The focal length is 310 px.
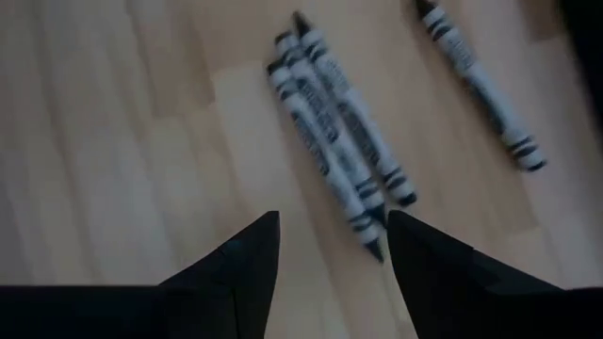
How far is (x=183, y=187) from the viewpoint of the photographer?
127 millimetres

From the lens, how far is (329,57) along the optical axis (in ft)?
0.402

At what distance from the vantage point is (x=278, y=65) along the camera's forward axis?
12.3cm

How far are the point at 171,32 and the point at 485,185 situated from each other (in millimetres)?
148

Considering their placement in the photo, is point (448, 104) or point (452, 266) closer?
point (452, 266)

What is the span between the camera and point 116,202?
4.95 inches

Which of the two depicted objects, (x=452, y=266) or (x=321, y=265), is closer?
(x=452, y=266)

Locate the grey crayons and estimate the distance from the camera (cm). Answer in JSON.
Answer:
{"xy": [334, 132], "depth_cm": 12.1}

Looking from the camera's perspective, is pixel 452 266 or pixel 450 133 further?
pixel 450 133

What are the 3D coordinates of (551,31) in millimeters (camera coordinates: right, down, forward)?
(107, -61, 132)

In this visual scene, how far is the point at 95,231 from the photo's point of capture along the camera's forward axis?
0.411ft

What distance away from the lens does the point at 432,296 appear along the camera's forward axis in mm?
75

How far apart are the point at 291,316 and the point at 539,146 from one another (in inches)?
5.04

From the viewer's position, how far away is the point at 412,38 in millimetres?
131

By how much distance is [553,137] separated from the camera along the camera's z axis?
0.131 metres

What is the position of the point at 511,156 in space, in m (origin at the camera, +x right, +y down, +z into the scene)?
(0.088, -0.006, 0.130)

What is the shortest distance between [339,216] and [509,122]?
0.258 feet

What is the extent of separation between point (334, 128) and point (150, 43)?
8.6cm
